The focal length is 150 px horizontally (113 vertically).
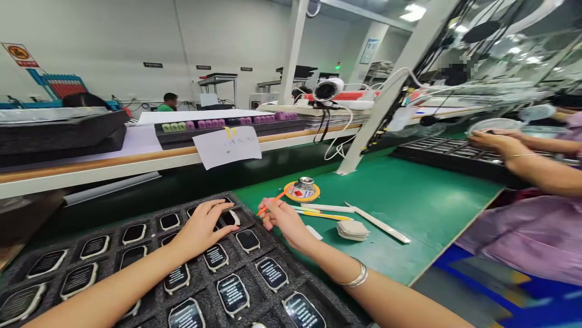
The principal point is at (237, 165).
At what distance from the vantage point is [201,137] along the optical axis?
27.8cm

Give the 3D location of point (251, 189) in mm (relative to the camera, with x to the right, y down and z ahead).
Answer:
(54, 126, 578)

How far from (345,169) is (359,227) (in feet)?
1.190

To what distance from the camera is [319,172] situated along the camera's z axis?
0.605 meters

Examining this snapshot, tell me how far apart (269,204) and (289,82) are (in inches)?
30.02

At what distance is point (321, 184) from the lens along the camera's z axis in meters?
0.527

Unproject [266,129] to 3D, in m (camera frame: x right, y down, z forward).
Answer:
(0.063, -0.108, 0.320)

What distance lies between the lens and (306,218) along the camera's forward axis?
36.7cm

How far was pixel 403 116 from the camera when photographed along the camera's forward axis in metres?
0.441

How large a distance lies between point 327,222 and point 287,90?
764 mm

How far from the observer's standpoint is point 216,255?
0.264 meters

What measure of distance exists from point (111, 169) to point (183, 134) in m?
0.142

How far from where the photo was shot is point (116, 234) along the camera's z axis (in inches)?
12.07

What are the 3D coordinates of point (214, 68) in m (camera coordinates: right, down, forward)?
(-0.434, -2.421, 2.738)

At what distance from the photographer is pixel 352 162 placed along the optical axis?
562mm

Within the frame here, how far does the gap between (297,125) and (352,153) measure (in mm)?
335

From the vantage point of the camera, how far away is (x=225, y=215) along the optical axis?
0.342 m

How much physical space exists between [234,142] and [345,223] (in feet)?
1.114
